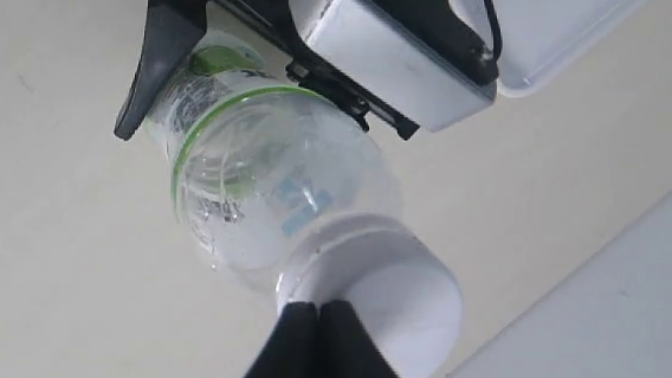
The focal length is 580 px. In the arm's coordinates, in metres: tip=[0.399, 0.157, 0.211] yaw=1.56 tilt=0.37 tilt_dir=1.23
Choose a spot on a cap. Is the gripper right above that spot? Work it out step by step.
Cap: at (404, 301)
Where the gripper would land: (266, 246)
Offset right in the image ≈ 0.018 m
Offset up in the image ≈ 0.007 m (measured parallel to the ground, though from here the point appears below the landing spot)
Image right, in the arm's axes = (cos(yaw), sin(yaw)) = (cos(1.56), sin(1.56)) = (0.011, 1.000)
Image up, in the arm's axes = (-sin(yaw), cos(yaw)) = (-1.000, 0.011)
Move = offset right × image right + offset up × image up = 0.018 × (0.011, 1.000) + 0.007 × (-1.000, 0.011) = (-0.007, 0.018) m
Goal = tip + move = (0.399, 0.157) + (-0.007, 0.018) = (0.392, 0.175) m
Length of the move = √((-0.007)² + 0.018²) = 0.019 m
Lined up (within 0.02 m)? 0.019 < 0.02, so yes
